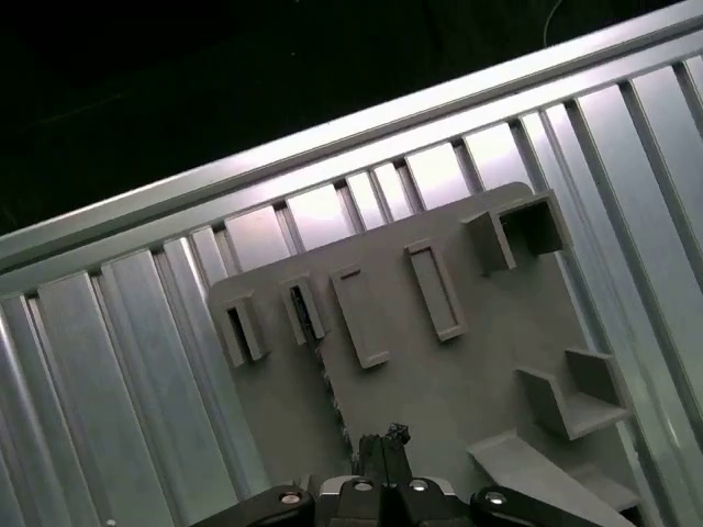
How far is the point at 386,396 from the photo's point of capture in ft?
0.842

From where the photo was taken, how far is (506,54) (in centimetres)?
109.2

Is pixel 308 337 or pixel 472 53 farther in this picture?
pixel 472 53

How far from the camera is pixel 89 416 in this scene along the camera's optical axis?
254 mm

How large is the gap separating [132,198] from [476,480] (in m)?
0.266

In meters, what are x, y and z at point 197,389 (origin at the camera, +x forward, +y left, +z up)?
(0.258, 0.091, -0.071)

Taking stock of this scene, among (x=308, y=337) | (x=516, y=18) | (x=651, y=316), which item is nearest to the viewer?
(x=308, y=337)

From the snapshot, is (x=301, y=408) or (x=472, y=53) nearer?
(x=301, y=408)

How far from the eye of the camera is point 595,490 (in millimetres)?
235

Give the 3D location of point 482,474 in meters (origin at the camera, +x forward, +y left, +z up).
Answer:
(0.258, -0.079, -0.123)

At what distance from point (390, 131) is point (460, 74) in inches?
36.58

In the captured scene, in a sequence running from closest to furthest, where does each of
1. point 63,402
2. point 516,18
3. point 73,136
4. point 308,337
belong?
point 308,337
point 63,402
point 73,136
point 516,18

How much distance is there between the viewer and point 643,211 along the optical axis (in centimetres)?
27.6

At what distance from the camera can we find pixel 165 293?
0.853 ft

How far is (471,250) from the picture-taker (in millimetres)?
262

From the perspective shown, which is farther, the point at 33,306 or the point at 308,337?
the point at 33,306

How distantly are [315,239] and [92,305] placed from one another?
0.454 feet

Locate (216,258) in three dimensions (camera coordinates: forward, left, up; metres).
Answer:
(0.263, 0.080, 0.007)

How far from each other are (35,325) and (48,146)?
98.1 centimetres

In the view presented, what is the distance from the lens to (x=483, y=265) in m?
0.258

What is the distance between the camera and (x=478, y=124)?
27.4 cm

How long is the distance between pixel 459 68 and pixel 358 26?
272 millimetres

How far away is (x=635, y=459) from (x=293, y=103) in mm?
991
